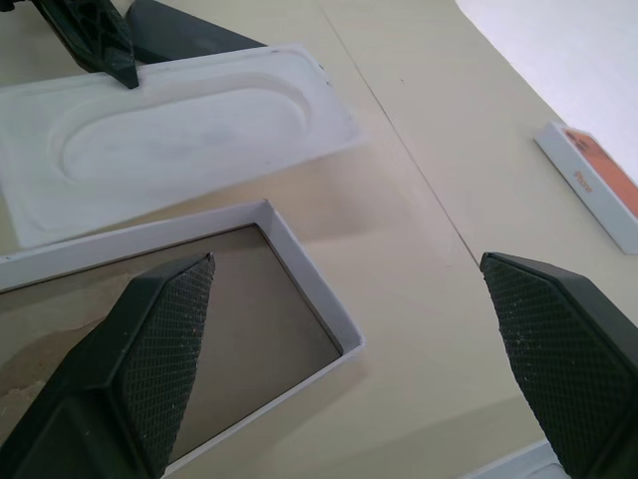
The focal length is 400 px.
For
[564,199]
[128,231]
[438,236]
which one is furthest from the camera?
[564,199]

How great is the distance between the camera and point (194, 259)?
94 millimetres

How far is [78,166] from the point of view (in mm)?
189

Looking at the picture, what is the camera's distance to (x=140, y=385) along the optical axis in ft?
0.200

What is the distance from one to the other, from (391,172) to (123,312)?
30.0 centimetres

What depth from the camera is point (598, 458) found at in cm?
6.1

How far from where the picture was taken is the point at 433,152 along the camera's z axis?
390 millimetres

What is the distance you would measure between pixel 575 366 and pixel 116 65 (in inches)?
8.75

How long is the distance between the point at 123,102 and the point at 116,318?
0.176 meters

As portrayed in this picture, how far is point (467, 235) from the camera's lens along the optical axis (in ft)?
1.098

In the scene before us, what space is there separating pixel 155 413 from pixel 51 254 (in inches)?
5.50

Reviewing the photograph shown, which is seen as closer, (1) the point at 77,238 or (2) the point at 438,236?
(1) the point at 77,238

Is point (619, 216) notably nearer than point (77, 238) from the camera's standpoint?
No

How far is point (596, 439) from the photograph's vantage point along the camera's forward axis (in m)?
0.061

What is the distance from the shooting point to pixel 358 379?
0.728 ft

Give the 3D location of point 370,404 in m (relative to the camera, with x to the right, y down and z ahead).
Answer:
(0.031, 0.092, 0.218)

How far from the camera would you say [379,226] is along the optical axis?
0.294m

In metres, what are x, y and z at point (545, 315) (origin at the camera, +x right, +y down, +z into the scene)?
(0.044, 0.015, 0.074)

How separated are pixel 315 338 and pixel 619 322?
0.170 metres

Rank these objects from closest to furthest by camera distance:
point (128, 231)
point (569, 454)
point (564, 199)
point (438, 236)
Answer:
point (569, 454) → point (128, 231) → point (438, 236) → point (564, 199)

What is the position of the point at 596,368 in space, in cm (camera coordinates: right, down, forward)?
(4.4, 2.0, 6.1)

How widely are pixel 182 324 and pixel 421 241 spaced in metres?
0.252
